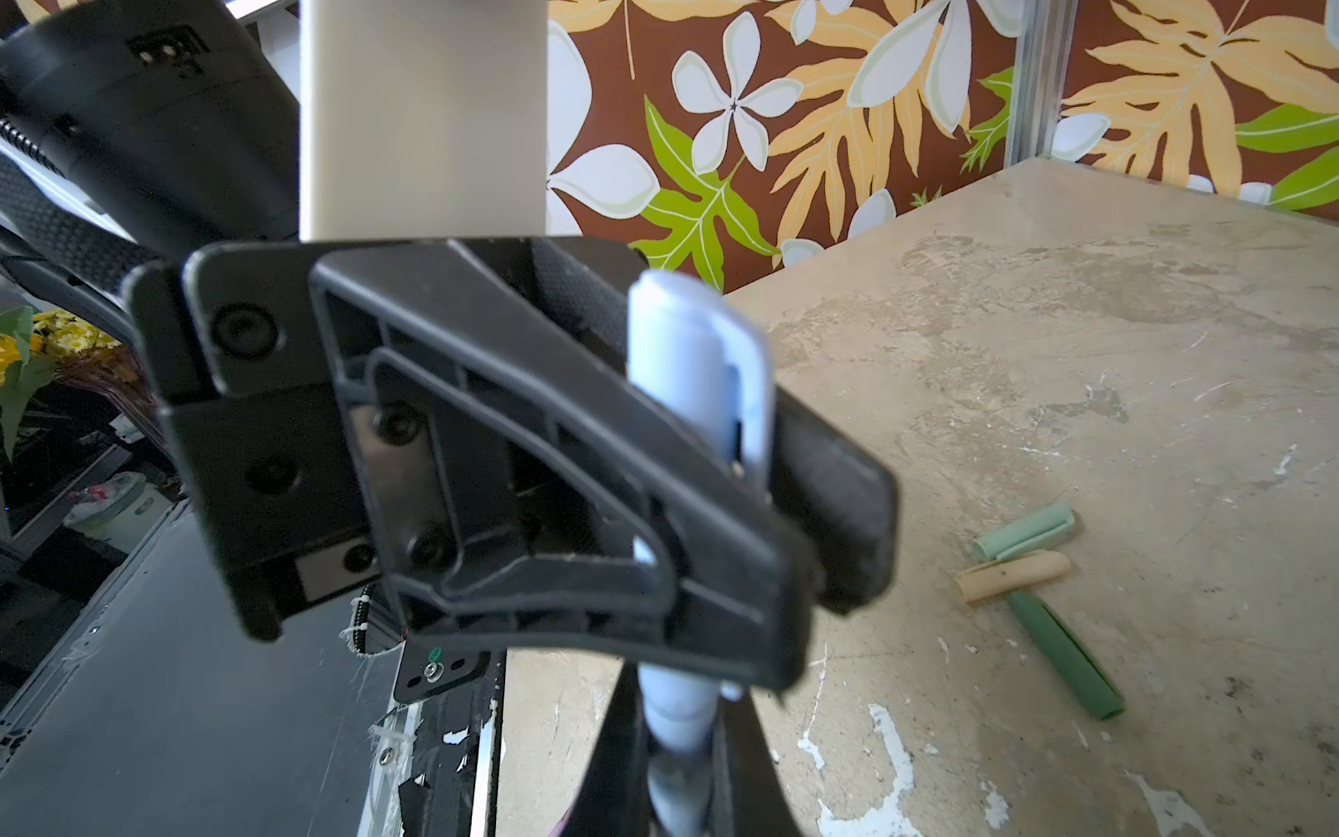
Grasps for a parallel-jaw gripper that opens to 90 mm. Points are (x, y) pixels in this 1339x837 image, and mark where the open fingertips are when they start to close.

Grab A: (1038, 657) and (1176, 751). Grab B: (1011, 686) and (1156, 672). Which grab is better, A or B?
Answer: B

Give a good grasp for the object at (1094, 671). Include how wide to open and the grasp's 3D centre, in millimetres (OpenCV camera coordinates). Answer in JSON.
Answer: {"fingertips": [[1015, 670], [1122, 649]], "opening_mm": 48, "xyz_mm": [198, 113, 233]}

